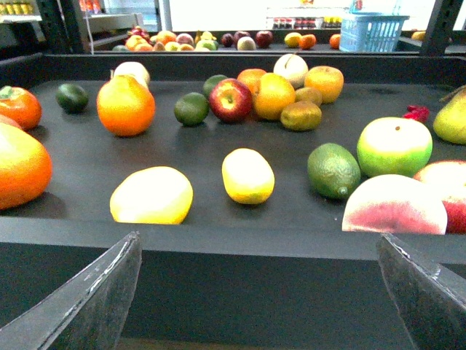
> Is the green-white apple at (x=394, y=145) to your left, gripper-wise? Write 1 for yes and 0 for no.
0
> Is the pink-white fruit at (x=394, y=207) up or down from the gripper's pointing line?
Down
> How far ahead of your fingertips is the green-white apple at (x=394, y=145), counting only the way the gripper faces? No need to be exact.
24 centimeters
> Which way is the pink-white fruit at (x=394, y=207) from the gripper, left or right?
Right
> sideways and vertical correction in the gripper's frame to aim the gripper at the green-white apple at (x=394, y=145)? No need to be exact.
18 centimeters right, 7 centimeters down
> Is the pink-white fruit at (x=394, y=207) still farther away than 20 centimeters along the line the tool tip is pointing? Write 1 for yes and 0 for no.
0
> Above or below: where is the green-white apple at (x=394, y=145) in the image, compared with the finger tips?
Above
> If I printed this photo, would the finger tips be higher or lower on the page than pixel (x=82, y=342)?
Higher
